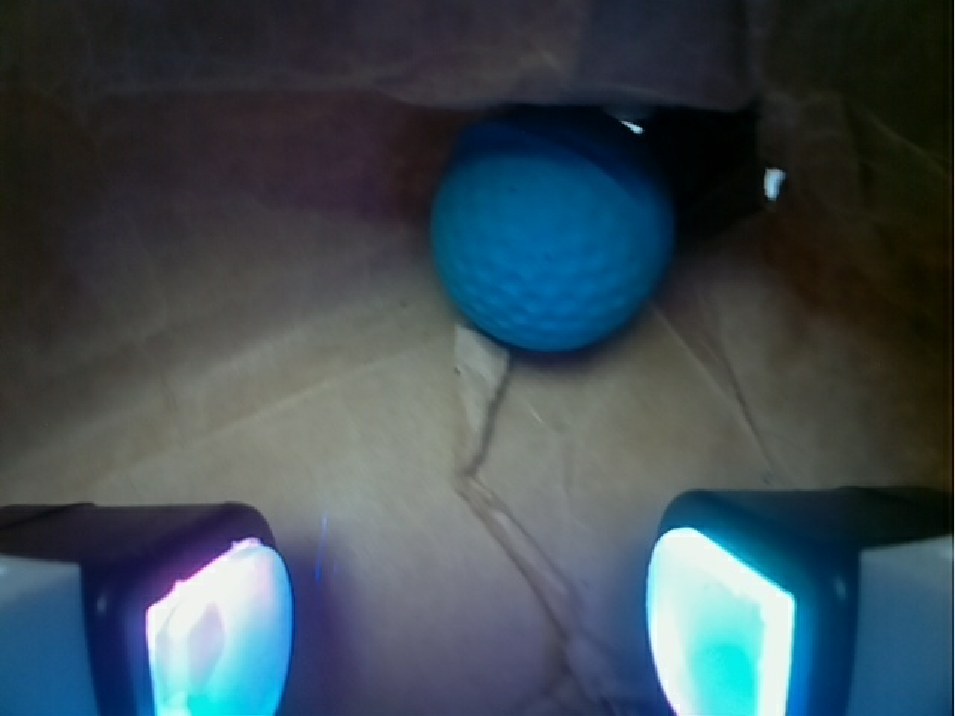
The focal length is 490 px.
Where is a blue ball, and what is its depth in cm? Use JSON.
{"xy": [552, 215], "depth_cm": 7.0}
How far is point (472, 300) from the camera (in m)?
0.08
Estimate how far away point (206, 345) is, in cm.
9.0
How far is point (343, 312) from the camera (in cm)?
9.7
